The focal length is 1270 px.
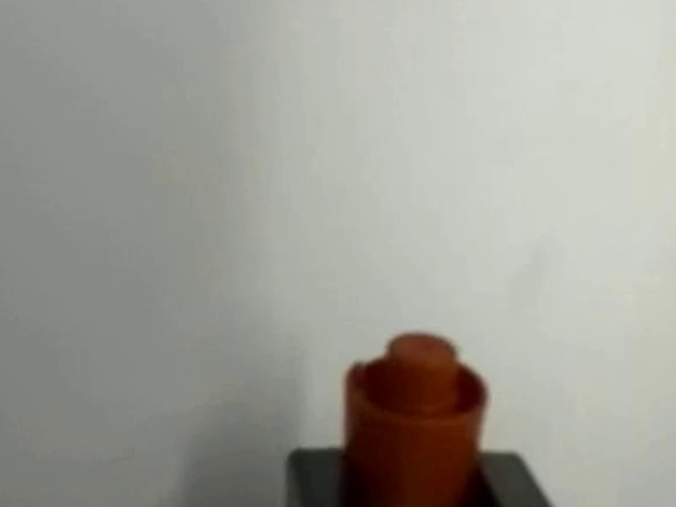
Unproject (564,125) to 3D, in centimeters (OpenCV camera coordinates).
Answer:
(3.6, -2.1, 22.0)

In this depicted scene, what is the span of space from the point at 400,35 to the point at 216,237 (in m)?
0.045

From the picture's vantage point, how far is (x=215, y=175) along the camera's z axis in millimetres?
213

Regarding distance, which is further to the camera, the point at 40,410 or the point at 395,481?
the point at 40,410

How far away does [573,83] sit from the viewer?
0.220 meters

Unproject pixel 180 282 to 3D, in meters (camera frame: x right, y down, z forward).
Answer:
(-0.027, 0.005, 0.212)

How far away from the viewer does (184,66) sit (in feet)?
0.697

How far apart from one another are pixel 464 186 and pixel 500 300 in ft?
0.066

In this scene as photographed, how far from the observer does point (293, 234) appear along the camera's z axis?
214mm

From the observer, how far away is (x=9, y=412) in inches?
8.19

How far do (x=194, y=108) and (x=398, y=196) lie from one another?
1.45 inches

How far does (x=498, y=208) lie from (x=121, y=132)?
6.4 cm

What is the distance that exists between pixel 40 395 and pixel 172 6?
68 mm

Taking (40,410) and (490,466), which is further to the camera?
(40,410)

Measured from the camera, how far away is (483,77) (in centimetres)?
21.8

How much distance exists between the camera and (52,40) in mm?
210

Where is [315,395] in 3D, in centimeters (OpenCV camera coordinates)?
(-0.4, 2.4, 21.5)

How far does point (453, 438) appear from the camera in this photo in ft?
0.513

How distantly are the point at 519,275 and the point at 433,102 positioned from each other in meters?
0.032

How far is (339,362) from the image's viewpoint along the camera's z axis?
0.706 feet
